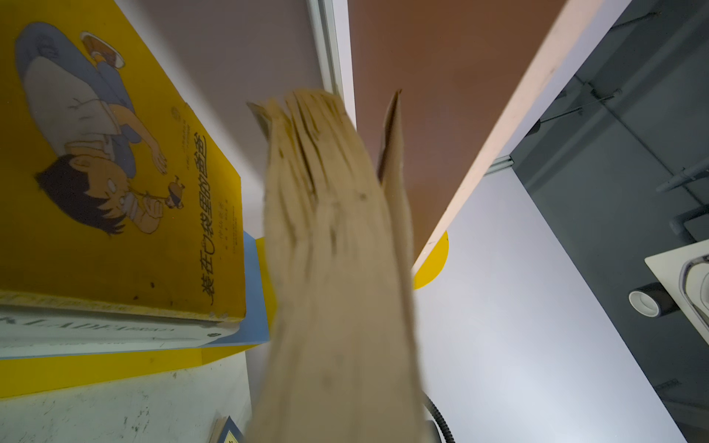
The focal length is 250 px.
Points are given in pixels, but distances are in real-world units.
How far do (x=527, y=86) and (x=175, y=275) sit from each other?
18.4 centimetres

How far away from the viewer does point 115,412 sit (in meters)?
0.31

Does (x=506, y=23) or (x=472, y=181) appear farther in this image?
(x=472, y=181)

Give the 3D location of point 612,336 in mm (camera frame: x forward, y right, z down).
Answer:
(647, 688, 288)

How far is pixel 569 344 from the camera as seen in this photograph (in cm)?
64.9

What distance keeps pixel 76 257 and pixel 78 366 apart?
0.30 m

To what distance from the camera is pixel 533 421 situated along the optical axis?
60.1 cm

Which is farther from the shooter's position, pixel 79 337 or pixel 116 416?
pixel 116 416

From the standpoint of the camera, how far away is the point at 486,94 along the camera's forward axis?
92 millimetres

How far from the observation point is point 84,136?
10.9cm

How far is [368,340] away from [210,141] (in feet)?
0.74

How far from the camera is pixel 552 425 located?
59.6 centimetres

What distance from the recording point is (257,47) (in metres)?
0.32

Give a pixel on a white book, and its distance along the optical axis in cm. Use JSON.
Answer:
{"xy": [96, 329], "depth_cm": 14.1}

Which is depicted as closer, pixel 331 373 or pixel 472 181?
pixel 331 373

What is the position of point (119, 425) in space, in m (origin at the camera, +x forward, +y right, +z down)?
(0.308, -0.285, 0.241)

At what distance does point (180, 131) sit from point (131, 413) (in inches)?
14.61

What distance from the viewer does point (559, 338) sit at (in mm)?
655
